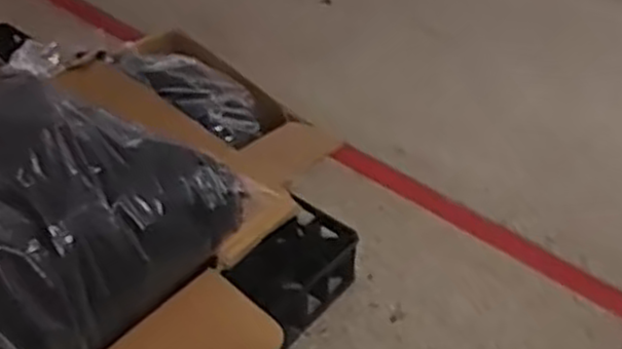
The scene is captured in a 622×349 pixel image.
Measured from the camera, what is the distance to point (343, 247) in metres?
1.469

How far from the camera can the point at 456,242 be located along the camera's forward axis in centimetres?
163.9

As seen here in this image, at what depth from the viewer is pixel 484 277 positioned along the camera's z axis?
159.6 cm

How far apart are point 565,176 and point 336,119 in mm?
525

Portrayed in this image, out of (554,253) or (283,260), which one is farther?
(554,253)

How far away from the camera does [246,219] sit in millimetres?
1151

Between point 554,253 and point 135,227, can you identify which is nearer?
point 135,227

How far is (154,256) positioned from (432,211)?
777 mm

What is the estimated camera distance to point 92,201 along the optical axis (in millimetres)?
993

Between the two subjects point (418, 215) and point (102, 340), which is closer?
point (102, 340)

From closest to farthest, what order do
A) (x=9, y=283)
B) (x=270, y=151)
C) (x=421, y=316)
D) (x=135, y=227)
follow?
(x=9, y=283) < (x=135, y=227) < (x=270, y=151) < (x=421, y=316)

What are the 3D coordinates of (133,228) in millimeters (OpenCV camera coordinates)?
(-226, 69, 1020)

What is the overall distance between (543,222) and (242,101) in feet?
2.198

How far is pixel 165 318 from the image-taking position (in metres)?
1.059

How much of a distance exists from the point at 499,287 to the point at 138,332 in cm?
80.1

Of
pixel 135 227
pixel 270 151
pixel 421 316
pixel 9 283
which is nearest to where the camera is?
pixel 9 283

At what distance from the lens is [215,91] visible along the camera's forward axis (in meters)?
1.481

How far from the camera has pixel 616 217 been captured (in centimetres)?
166.8

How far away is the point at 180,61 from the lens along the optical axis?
153.0cm

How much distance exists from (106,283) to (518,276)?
875 mm

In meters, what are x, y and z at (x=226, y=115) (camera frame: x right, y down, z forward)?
(-0.149, -0.103, 1.427)

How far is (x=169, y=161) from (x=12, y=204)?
0.677 ft

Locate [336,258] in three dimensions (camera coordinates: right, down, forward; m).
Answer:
(0.046, 0.151, 1.441)
